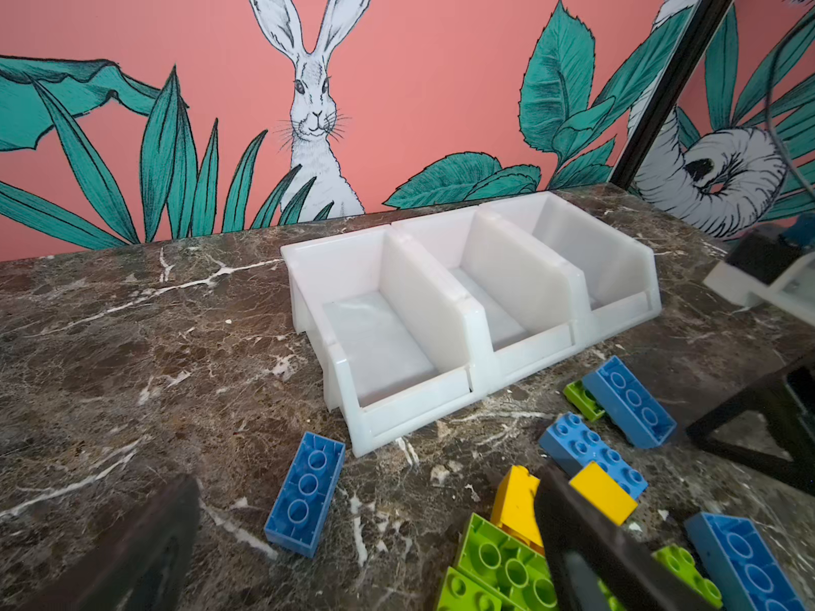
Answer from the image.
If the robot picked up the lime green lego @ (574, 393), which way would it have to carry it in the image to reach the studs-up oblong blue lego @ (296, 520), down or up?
down
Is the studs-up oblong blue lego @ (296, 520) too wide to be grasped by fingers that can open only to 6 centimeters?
No
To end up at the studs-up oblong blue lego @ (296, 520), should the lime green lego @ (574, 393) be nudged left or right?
left
